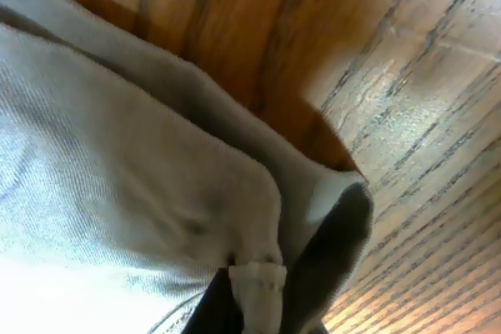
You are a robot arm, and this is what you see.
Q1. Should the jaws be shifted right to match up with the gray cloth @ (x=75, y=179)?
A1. Nope.

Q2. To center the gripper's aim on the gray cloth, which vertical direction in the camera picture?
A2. Up.

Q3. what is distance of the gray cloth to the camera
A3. About 7.1 cm.

